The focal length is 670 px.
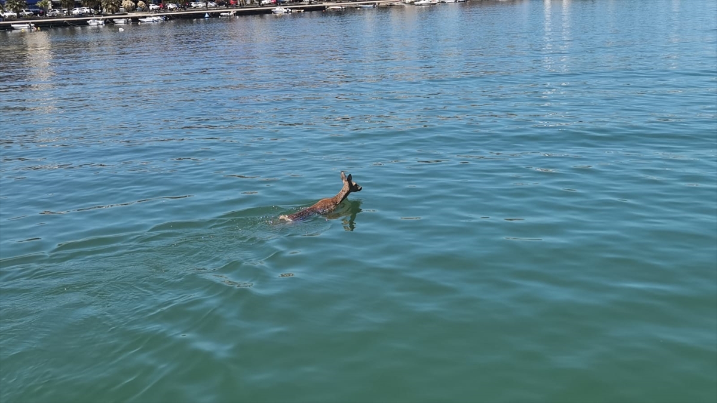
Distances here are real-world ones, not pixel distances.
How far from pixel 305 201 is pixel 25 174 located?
9268 mm

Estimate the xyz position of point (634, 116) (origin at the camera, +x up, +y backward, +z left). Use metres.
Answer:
(2.66, -21.02, -8.65)

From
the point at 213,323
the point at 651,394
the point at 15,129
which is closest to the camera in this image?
the point at 651,394

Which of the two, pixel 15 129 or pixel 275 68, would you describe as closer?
pixel 15 129

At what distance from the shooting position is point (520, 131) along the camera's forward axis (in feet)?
65.0

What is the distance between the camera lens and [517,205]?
13438 mm

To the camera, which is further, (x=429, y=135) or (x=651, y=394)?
(x=429, y=135)

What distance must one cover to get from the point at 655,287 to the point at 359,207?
6.00m

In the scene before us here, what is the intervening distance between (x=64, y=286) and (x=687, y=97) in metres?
21.4

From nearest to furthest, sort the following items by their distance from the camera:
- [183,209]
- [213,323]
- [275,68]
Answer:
[213,323] < [183,209] < [275,68]

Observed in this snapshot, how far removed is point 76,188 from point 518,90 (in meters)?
17.3

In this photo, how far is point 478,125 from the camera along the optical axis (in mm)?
21219

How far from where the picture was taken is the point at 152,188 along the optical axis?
16.2 metres

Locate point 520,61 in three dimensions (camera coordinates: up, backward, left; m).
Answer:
(7.69, -36.66, -8.88)

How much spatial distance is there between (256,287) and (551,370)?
4.51 meters

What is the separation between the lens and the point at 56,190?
55.3 feet

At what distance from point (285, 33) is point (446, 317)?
6617cm

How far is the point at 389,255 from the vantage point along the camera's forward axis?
11227 millimetres

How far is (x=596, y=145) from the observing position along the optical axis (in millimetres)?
17734

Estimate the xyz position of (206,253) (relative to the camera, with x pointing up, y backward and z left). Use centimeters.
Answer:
(-89, -1144, 260)

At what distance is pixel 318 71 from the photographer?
37219 mm

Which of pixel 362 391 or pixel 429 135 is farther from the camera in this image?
pixel 429 135

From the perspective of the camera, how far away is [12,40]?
2982 inches
